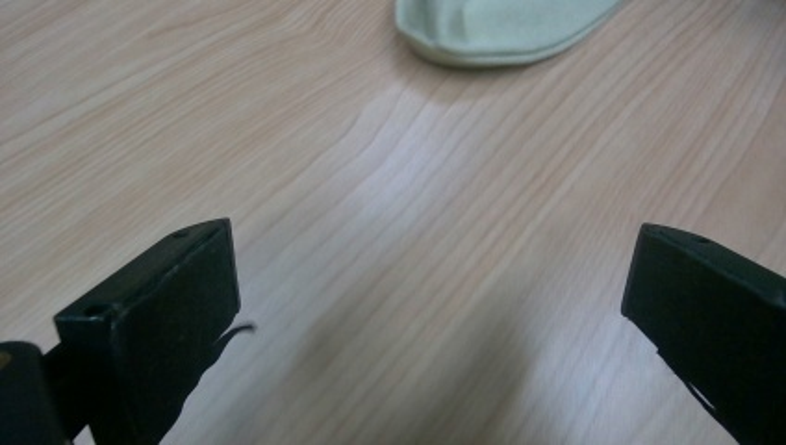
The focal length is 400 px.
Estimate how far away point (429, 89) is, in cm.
16.3
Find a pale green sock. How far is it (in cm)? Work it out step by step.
Position in the image: (466, 32)
Endpoints: (403, 33), (586, 33)
Apparent span = 586 − 403 = 183 px
Physical span ≈ 8.2 cm
Depth = focal length × physical span / apparent span = 400 × 8.2 / 183 = 17.9 cm
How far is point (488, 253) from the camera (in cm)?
13.6
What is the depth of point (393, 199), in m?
0.143
